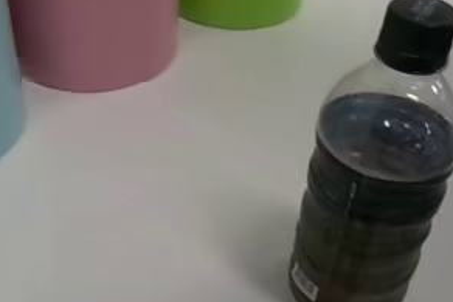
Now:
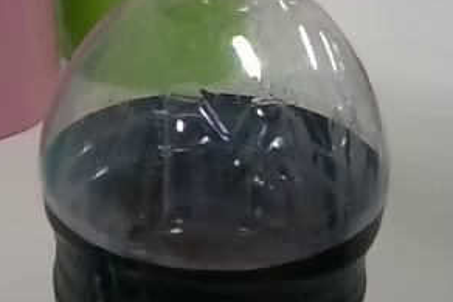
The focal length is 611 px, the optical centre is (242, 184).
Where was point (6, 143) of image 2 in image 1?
[152, 82]
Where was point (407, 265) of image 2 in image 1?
hidden
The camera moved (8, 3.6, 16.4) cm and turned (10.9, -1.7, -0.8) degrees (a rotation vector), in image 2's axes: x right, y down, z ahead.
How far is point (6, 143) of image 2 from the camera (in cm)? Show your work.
Same point in image 1: (152, 82)
Lens distortion: small
With the camera's turn undone = (152, 82) rotated by (-10.9, 1.7, 0.8) degrees = (172, 198)
Shift in x = 172 − 6 = 166 px
Pixels from centre = 172 − 242 = -70 px
Depth = (focal length × move right − pixels from centre × move ahead) ÷ shift = (611 × 8 − (-70) × 16.4) ÷ 166 = (4888 − (-1148)) ÷ 166 = 6036 ÷ 166 = 36.4 cm
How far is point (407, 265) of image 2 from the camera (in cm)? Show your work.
Same point in image 1: hidden, so can't triangulate
Depth by eye ≈ 29.1 cm
